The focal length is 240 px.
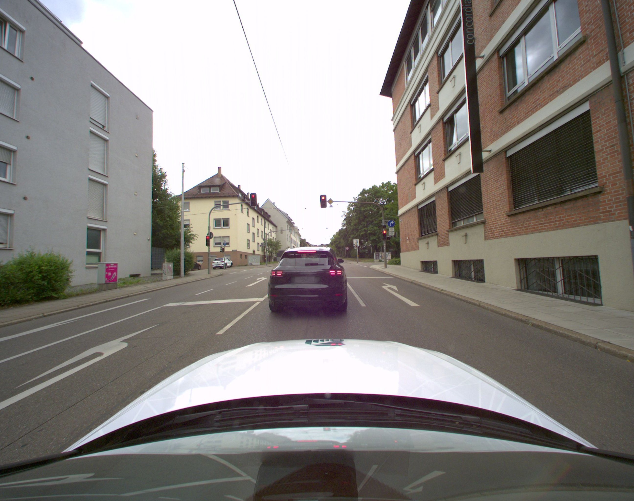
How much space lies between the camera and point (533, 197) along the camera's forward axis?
24.4ft

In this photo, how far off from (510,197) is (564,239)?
2399 millimetres

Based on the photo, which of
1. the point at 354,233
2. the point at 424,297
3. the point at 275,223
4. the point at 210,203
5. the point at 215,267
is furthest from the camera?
the point at 275,223

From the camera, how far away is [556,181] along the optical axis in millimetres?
6626

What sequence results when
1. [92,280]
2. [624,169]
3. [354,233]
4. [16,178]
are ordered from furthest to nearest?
[354,233]
[92,280]
[16,178]
[624,169]

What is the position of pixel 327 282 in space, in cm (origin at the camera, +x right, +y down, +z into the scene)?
(13, 76, 543)

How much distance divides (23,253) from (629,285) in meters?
20.1

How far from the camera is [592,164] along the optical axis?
5619 millimetres

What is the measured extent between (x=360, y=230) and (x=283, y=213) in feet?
114

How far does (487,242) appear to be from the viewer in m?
9.26

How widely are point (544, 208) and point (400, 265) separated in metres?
13.8

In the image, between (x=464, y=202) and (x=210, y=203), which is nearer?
(x=464, y=202)

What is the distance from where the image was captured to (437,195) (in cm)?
1326

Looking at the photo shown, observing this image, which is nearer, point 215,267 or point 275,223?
point 215,267

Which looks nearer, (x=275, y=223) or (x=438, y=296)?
(x=438, y=296)

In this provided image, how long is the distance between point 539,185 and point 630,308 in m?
3.81

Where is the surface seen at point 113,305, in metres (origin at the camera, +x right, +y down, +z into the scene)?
(-7.19, 1.94, 8.20)

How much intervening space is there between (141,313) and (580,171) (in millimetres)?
12319

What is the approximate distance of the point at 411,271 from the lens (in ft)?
50.0

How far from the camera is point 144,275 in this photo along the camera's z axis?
17.2 metres

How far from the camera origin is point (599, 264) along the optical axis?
18.2 ft

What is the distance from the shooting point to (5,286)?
7.78 meters

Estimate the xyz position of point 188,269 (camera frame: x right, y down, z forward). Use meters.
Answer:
(-10.35, 1.57, 18.54)
